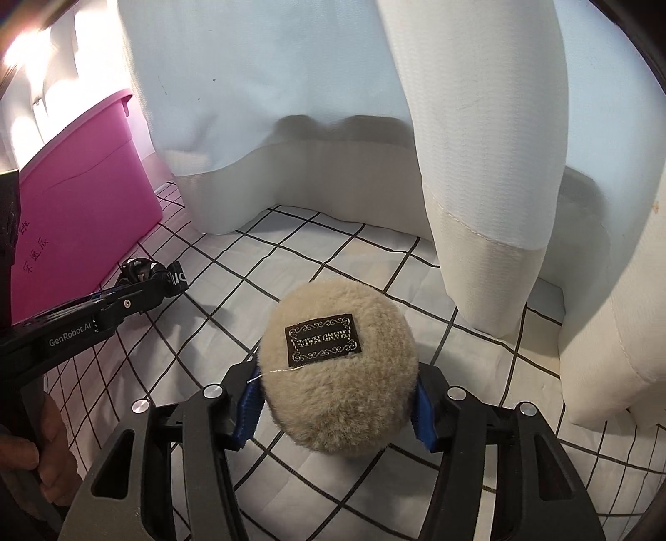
Which sits further from the lens, point x=380, y=458 or the white sheet at x=374, y=266?
white sheet at x=374, y=266
what depth is the fluffy beige pompom at x=337, y=371 at
Measure in mm. Just the number.
79
Tell me how far into the scene point x=438, y=150 sits, measured from the camera. Measure in mm. Just the number.
91
Work out which of point x=264, y=229 and point x=159, y=340 is closer to the camera.
point x=159, y=340
Work out how far point x=159, y=340 is from the white sheet at x=374, y=266. Measure in mm. Just the number.
178
Can you tell how far point x=155, y=166 is from the camera (mm)? Just the number.
334
what depth is point x=486, y=215 at
Measure in mm. Just the number.
88
